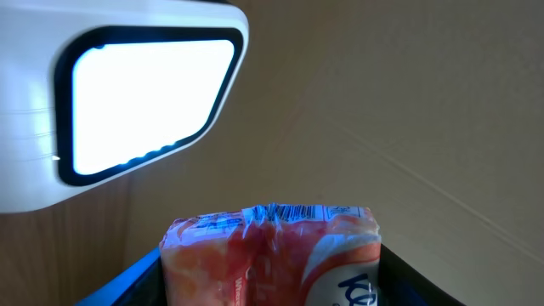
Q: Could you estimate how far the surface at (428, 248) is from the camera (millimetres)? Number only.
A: 286
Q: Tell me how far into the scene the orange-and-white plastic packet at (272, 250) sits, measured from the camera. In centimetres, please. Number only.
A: 7.6
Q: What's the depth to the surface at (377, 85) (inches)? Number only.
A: 7.7
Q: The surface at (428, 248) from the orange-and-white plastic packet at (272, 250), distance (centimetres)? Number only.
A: 27.6
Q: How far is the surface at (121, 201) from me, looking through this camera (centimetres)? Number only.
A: 38.7
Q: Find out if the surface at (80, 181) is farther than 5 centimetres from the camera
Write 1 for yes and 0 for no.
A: 1
